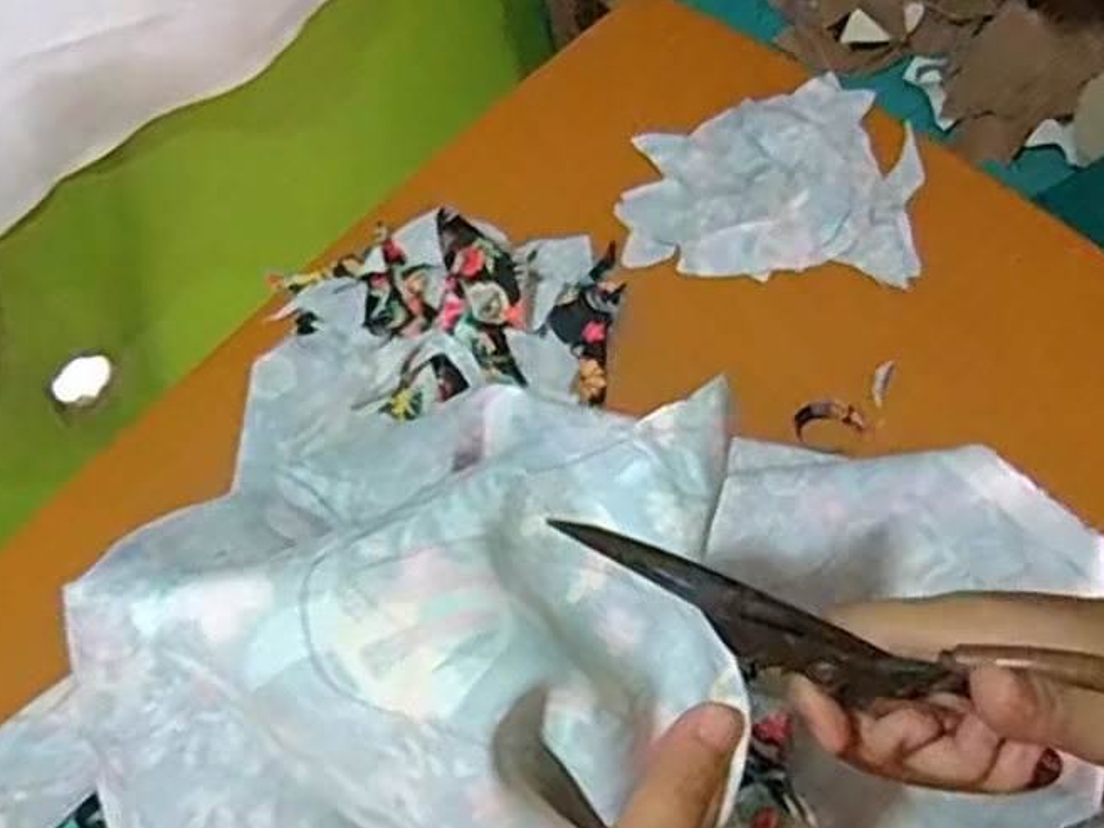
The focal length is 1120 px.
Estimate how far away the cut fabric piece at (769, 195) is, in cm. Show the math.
Endpoints: (623, 193), (918, 193)
Real size ≈ 18.2 cm
Apparent size = 918 - 623 = 295 px
Depth = focal length · real size / apparent size = 1120 · 18.2 / 295 = 69.1 cm
